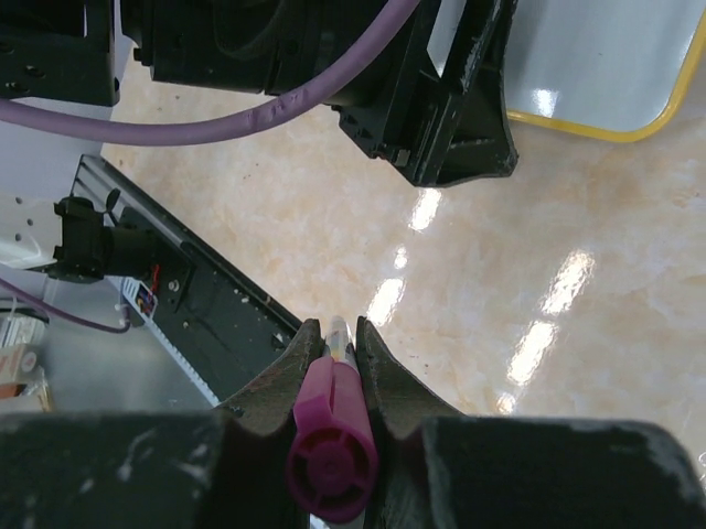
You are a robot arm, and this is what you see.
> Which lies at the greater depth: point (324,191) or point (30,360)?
Point (30,360)
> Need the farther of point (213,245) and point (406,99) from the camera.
Point (213,245)
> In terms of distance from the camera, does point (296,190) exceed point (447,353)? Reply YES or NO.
YES
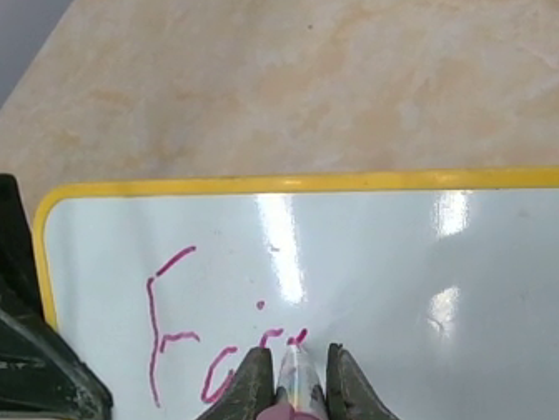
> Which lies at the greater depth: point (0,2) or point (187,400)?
Point (0,2)
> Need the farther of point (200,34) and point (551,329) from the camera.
Point (200,34)
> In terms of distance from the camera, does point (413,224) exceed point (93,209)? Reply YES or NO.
NO
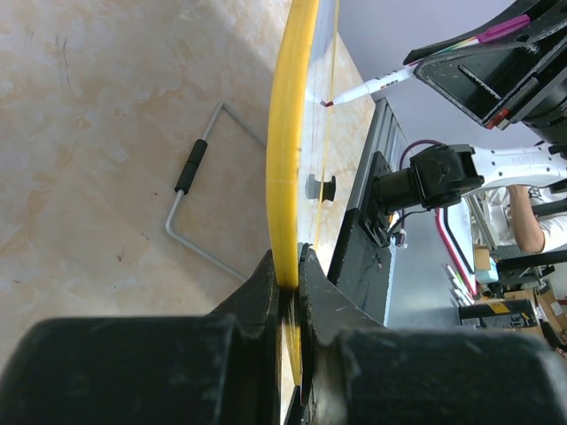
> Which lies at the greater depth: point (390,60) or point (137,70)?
Point (390,60)
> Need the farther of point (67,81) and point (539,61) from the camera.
Point (539,61)
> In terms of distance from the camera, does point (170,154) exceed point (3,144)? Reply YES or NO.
YES
